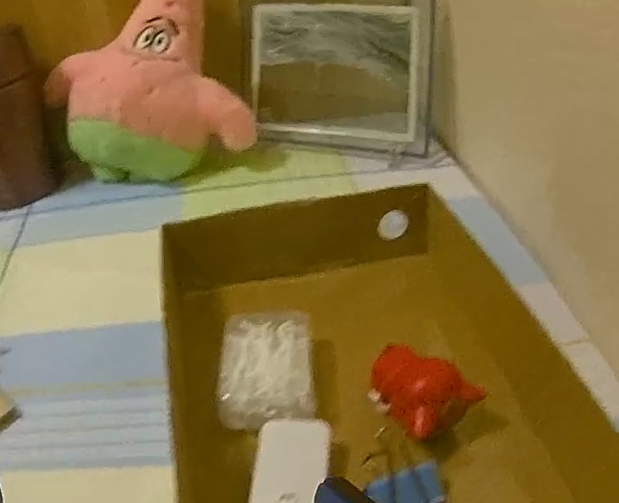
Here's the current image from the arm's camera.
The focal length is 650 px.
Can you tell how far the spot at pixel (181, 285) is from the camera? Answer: 19.9 inches
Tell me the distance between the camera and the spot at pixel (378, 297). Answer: 19.7 inches
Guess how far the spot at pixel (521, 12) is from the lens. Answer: 19.8 inches
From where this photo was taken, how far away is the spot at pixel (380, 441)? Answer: 14.9 inches
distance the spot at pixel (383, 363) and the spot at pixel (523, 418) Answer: 3.8 inches
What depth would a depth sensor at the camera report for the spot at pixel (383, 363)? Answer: 15.6 inches
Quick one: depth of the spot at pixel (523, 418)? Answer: 15.3 inches
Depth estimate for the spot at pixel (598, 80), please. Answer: 16.2 inches
